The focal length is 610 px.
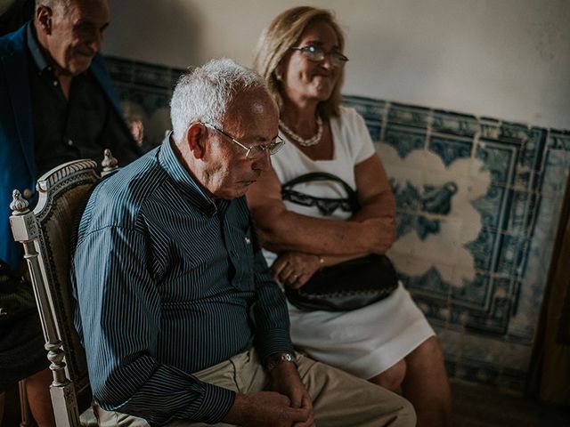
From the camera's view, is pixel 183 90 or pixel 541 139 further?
pixel 541 139

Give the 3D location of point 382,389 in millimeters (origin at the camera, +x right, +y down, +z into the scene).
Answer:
(254, 459, 1582)

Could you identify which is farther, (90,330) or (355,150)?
(355,150)

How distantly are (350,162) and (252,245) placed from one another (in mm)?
555

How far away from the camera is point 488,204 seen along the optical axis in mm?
2291

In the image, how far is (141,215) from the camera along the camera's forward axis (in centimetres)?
123

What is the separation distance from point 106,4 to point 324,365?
1416mm

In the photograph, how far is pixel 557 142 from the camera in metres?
2.16

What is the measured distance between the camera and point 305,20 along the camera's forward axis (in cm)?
193

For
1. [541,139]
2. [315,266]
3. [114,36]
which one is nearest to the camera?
[315,266]

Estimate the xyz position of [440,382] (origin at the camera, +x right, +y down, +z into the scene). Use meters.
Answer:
(0.49, 0.54, 1.92)

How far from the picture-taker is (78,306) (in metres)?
1.34

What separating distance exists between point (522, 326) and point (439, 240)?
47cm

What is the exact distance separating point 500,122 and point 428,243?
0.54 meters

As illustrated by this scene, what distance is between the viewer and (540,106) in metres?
2.16

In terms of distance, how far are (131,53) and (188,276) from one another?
1591 millimetres

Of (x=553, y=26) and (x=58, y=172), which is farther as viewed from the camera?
(x=553, y=26)

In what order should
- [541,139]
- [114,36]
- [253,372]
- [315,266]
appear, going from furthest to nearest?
[114,36] > [541,139] > [315,266] > [253,372]

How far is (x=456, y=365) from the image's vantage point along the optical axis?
8.30ft

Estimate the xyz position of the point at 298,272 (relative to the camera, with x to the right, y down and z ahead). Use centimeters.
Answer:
(4, 18, 182)

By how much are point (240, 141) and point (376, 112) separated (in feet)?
3.78

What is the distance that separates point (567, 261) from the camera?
2213 mm

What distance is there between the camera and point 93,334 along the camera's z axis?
1.20 metres
